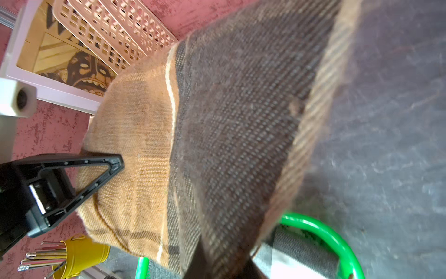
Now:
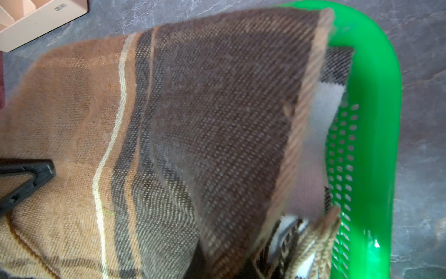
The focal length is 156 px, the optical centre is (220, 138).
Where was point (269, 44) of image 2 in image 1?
moved
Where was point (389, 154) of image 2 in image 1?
out of view
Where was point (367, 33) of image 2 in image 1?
[342, 255]
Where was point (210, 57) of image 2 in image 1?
moved
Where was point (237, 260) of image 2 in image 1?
on the gripper
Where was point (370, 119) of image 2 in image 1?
out of view
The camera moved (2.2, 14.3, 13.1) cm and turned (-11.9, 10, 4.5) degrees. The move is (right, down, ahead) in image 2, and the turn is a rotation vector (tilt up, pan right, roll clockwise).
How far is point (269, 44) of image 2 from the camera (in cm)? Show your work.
In image 1: it moved, so can't triangulate
Estimated depth ≈ 7.0 cm
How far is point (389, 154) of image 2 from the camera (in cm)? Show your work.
In image 1: out of view, so can't triangulate
Estimated depth ≈ 10.1 cm
